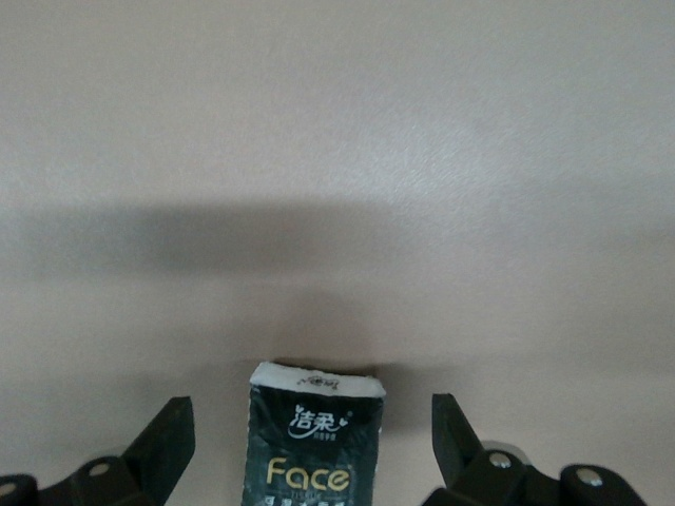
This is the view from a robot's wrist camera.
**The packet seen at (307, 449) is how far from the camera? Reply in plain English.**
The camera sees the packet seen at (307, 449) at a depth of 15.5 cm.

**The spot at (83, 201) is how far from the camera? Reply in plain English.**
The camera sees the spot at (83, 201) at a depth of 16.7 cm.

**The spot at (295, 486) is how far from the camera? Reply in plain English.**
The camera sees the spot at (295, 486) at a depth of 15.6 cm.

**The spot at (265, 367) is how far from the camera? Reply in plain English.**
The camera sees the spot at (265, 367) at a depth of 16.9 cm.

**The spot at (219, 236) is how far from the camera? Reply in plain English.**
The camera sees the spot at (219, 236) at a depth of 16.9 cm.

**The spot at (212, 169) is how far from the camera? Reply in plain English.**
The camera sees the spot at (212, 169) at a depth of 16.6 cm.

